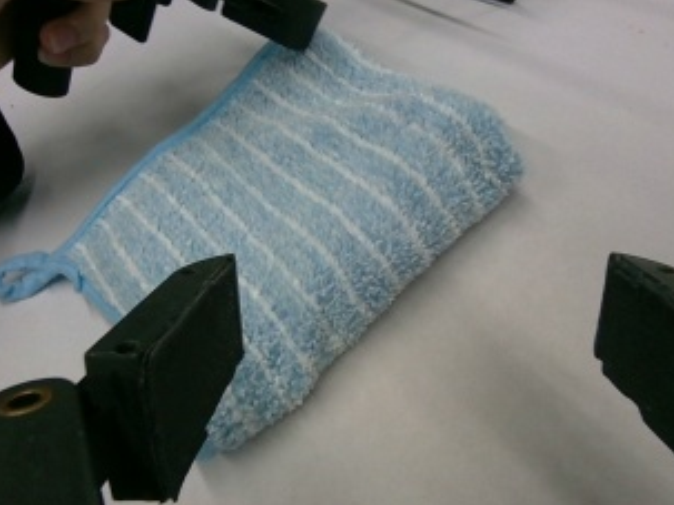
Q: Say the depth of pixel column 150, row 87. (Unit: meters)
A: Roughly 0.317 m
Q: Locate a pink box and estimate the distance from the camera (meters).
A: No pink box in this image
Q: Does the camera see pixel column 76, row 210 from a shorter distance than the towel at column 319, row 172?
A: Nope
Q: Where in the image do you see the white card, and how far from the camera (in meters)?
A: Not found
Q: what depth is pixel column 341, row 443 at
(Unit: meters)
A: Roughly 0.150 m
